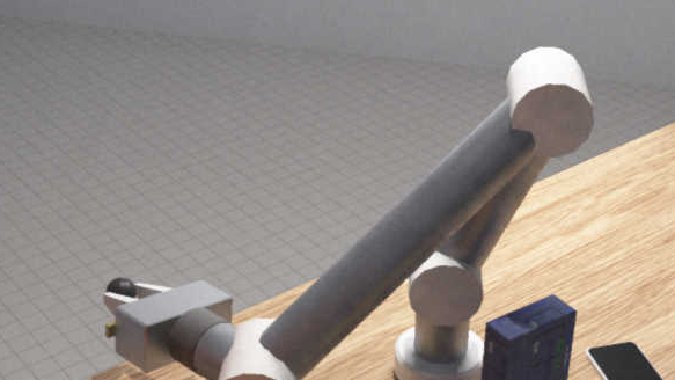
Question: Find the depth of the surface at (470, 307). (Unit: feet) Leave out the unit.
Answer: 4

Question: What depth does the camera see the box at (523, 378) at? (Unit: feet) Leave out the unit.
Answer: 4

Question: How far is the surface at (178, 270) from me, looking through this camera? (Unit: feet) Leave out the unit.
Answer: 10

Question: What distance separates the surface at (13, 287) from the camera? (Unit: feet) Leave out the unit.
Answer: 9

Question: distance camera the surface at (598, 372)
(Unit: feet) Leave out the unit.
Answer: 4

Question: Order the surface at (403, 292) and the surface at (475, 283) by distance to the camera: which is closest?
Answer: surface at (475, 283)

